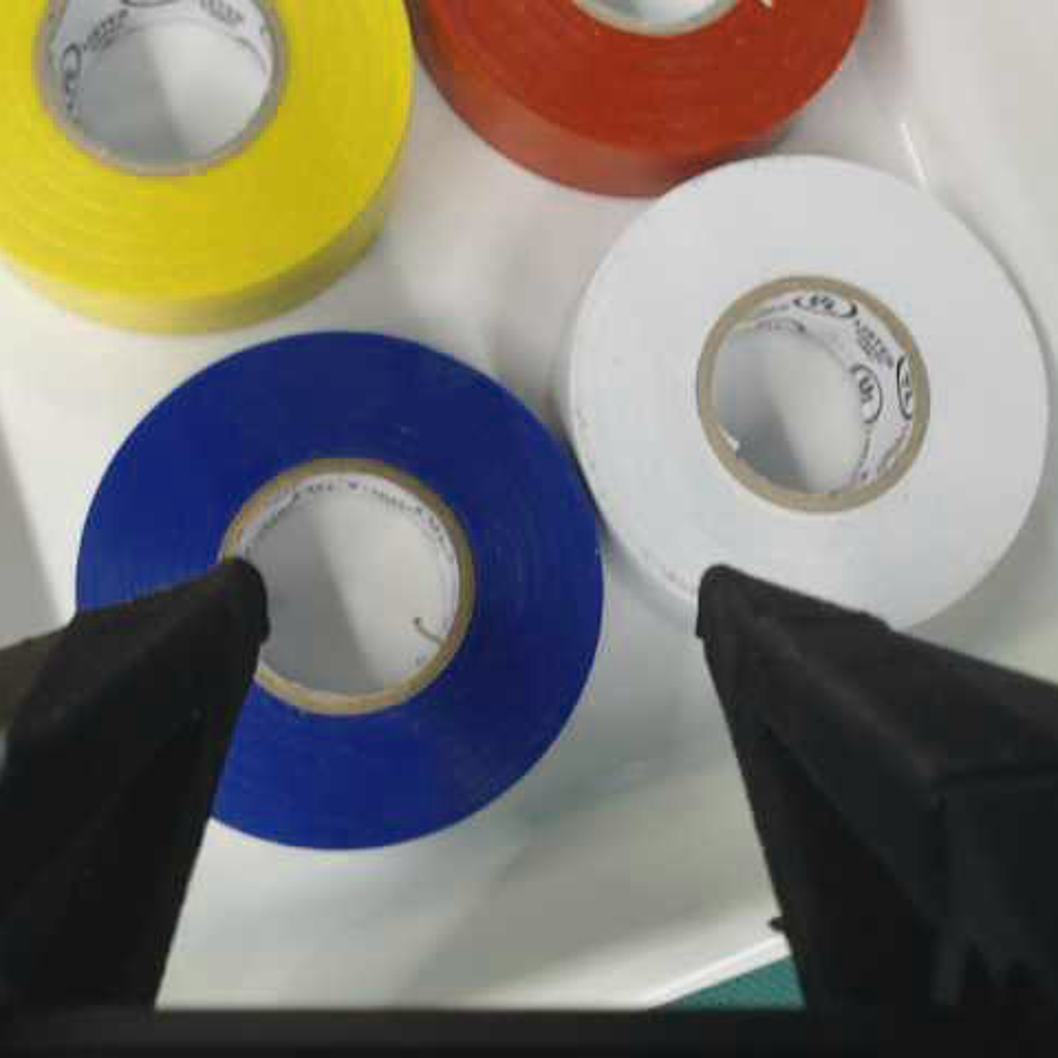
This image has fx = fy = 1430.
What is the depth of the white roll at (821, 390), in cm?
23.1
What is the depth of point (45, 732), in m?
0.10
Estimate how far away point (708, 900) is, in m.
0.21
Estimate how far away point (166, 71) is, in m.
0.23
